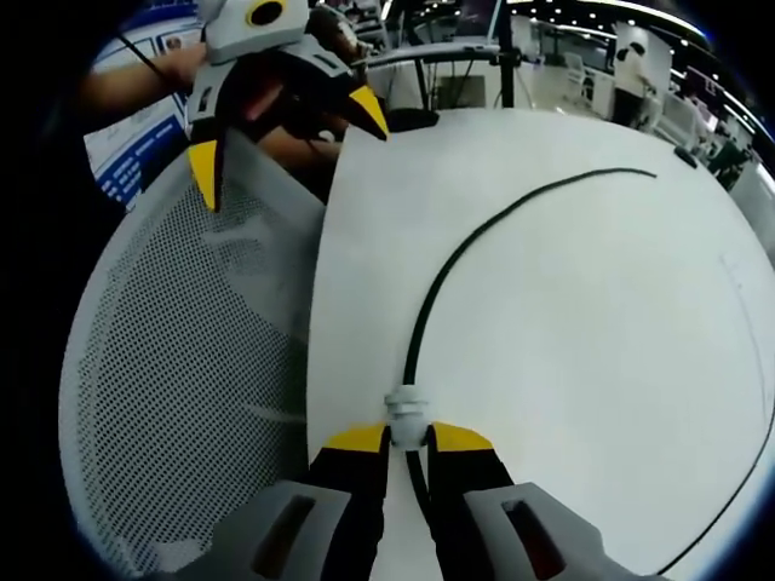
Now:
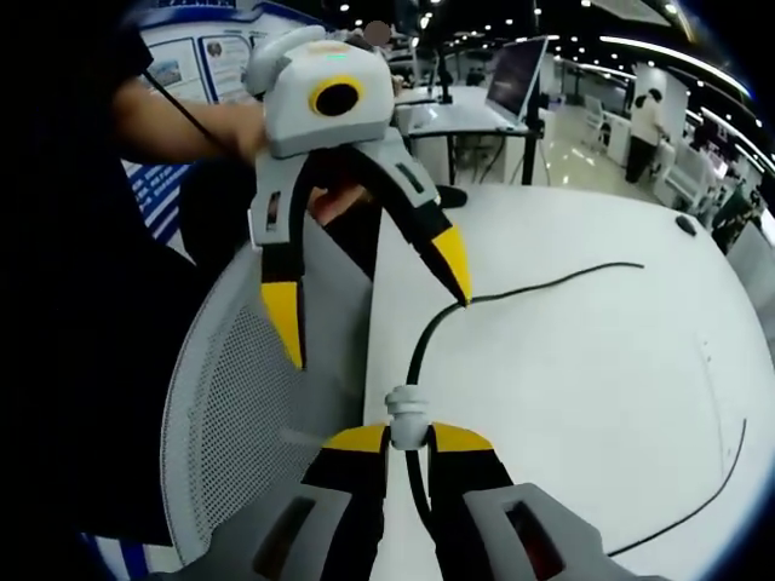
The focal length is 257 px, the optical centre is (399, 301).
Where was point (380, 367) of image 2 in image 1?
[329, 296]
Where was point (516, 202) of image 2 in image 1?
[495, 122]
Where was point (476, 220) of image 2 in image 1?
[451, 137]
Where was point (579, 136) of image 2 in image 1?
[561, 92]
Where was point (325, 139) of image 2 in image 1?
moved
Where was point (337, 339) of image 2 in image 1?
[275, 269]
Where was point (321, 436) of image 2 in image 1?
[255, 400]
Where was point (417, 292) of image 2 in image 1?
[379, 204]
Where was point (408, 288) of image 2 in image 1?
[368, 202]
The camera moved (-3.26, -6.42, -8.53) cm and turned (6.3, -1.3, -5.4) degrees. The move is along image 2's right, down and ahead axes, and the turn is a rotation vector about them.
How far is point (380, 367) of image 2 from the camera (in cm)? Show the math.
In image 1: (329, 296)
Lens distortion: small
Without the rotation = (329, 296) rotated by (-6.3, 1.3, 5.4) degrees = (335, 318)
Disparity in y = 318 - 367 = -49 px
Pixels from centre = 318 - 301 = 17 px
Depth = (focal length * move down - pixels from centre * move ahead) / disparity = (257 * (-6.42) - 17 * (-8.53)) / (-49) = (-1649.94 - (-145.01)) / (-49) = -1504.93 / (-49) = 30.7 cm
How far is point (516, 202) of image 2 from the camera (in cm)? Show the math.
In image 1: (495, 122)
Lens distortion: too large to triangulate
Depth ~ 48.1 cm
